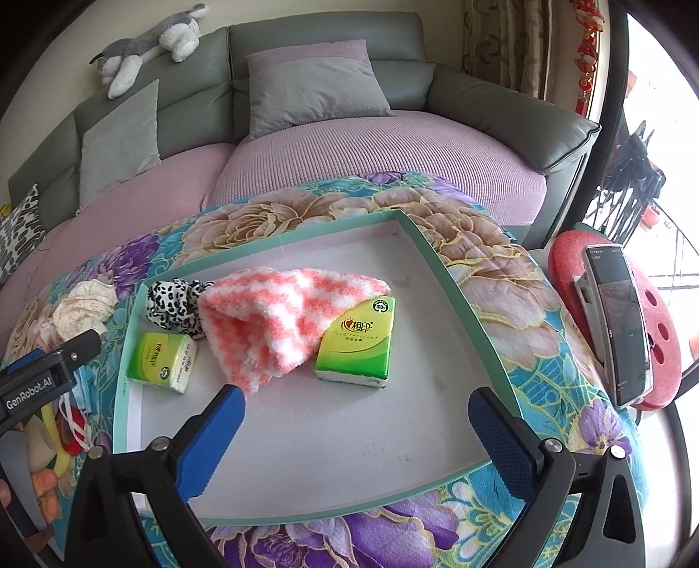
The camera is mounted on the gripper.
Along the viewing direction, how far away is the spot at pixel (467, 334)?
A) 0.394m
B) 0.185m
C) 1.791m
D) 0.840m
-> B
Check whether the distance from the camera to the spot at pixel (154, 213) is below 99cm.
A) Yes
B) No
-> A
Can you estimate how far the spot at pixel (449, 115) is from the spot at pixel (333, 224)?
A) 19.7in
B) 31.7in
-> B
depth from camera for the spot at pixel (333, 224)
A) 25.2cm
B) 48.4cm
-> A
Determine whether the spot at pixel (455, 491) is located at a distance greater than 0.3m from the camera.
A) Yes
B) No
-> B
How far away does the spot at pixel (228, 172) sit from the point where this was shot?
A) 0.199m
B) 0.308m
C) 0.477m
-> C
